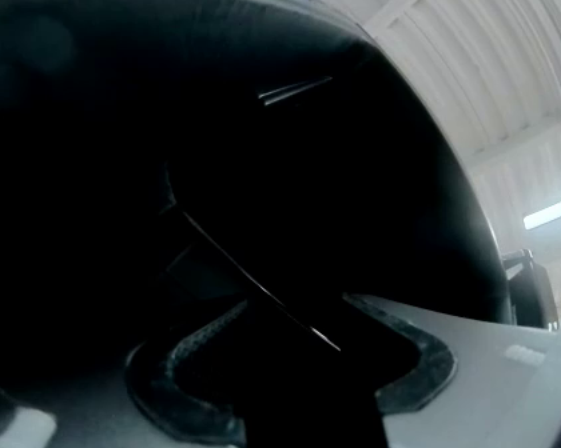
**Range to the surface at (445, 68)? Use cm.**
About 104.5 centimetres

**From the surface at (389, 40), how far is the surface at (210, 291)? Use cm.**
About 208.2 centimetres

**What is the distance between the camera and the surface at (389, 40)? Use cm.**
About 113.5 centimetres

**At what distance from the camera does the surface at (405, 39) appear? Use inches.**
About 41.8 inches

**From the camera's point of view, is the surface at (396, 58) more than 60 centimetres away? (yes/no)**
Yes

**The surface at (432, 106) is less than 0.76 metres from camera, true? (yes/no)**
No

